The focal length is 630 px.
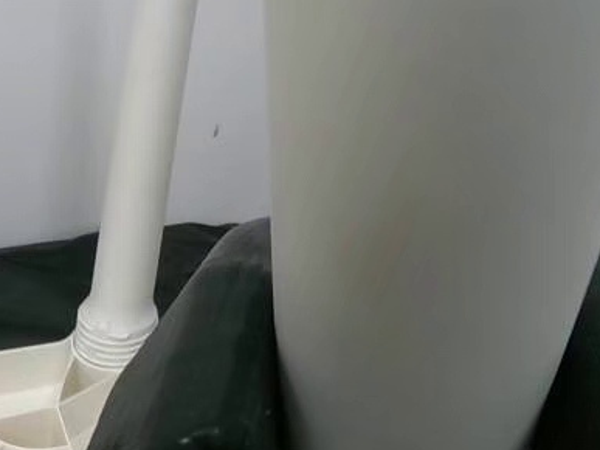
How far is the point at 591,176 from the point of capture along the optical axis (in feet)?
0.175

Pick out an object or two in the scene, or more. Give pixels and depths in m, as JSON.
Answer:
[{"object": "leg", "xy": [464, 166], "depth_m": 0.052}]

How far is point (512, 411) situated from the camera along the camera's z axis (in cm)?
6.3

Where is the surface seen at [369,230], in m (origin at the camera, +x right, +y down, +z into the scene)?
(0.006, 0.000, 0.055)

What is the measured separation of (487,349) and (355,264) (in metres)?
0.015

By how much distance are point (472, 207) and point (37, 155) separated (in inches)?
22.30

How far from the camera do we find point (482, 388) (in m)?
0.060

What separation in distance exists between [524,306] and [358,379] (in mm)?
17

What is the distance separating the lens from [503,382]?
0.060m

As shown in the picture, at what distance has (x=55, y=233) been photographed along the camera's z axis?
60.7cm

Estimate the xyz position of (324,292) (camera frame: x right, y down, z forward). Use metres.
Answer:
(0.002, 0.006, 0.059)

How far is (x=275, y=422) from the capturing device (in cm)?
6.4

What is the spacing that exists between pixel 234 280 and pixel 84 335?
35.2cm

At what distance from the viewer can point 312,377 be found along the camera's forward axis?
0.210 ft

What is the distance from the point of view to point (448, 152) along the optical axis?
52mm
